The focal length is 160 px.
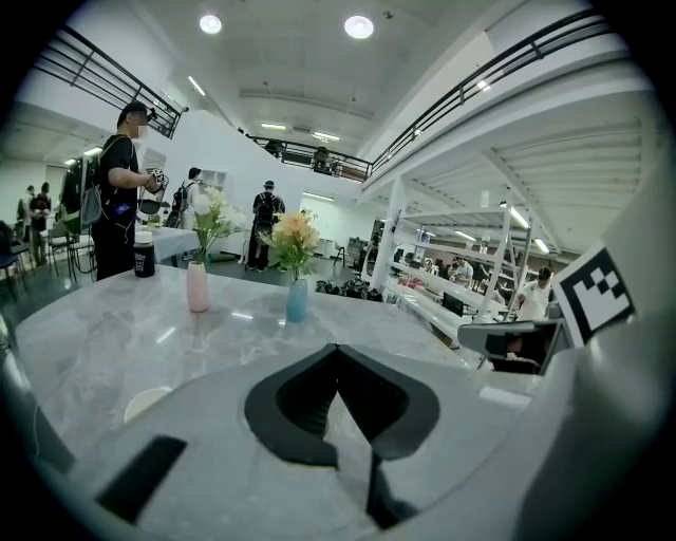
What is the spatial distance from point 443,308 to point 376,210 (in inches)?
166.87

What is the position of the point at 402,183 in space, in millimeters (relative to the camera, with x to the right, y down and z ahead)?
(1247, -1619, 2766)

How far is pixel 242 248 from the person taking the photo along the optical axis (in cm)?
312.6

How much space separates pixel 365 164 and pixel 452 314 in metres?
5.168

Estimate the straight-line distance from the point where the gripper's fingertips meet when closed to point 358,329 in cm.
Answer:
38.1

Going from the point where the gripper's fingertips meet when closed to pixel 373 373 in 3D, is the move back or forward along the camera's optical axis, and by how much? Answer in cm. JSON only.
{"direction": "back", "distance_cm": 4.0}

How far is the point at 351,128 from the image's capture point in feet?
14.808

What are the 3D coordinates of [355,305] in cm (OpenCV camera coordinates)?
(6.9, 15.9, 63.3)

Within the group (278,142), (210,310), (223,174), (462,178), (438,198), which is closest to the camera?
(210,310)

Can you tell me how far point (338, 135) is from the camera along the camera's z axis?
189.38 inches

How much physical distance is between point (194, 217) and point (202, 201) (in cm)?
4.4

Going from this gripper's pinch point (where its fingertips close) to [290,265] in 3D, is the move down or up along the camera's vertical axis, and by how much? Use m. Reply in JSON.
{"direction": "up", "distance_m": 0.056}

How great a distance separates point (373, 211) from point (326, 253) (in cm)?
222.6

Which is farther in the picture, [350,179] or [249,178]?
[350,179]

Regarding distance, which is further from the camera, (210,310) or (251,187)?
(251,187)

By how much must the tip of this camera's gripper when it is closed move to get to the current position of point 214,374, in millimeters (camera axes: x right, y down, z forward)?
(-216, 129, 88)

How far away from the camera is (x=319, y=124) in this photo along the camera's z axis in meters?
4.410

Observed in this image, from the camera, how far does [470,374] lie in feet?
1.000

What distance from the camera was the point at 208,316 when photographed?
33.3 centimetres

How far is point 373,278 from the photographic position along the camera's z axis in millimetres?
3080

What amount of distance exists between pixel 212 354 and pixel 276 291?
0.365 meters

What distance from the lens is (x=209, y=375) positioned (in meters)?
0.192

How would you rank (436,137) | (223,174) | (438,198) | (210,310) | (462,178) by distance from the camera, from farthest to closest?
(438,198)
(223,174)
(462,178)
(436,137)
(210,310)

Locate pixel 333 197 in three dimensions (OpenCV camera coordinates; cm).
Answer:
(-17.7, -237.1, 516.2)

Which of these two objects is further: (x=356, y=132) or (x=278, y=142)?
(x=356, y=132)

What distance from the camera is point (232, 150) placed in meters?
2.679

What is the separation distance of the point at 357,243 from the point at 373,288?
8.708 feet
